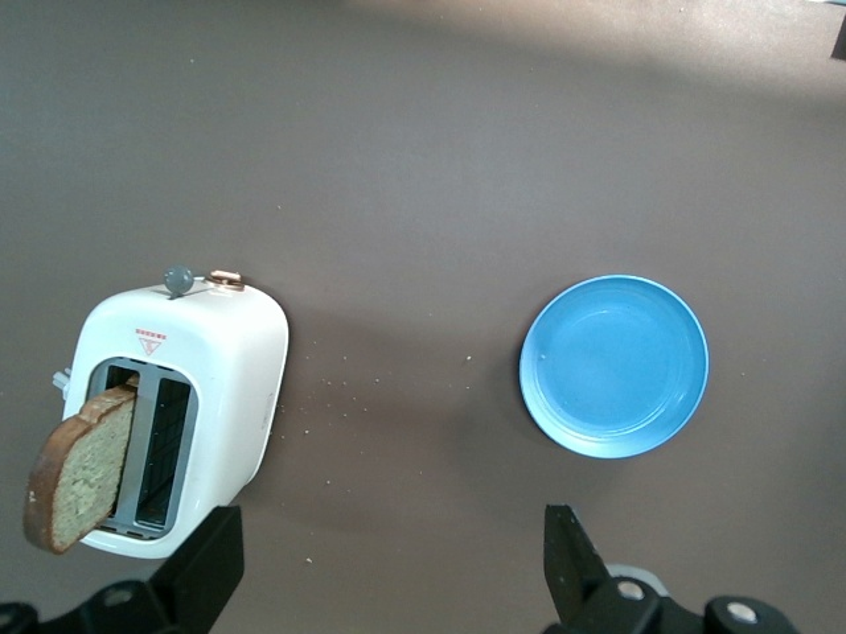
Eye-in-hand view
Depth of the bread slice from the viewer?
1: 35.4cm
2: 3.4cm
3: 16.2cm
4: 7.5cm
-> 1: 35.4cm
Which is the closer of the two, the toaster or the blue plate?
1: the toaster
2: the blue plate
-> 1: the toaster
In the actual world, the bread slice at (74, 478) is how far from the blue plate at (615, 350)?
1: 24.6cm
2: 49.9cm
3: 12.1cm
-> 2: 49.9cm
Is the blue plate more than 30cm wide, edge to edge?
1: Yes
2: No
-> 2: No
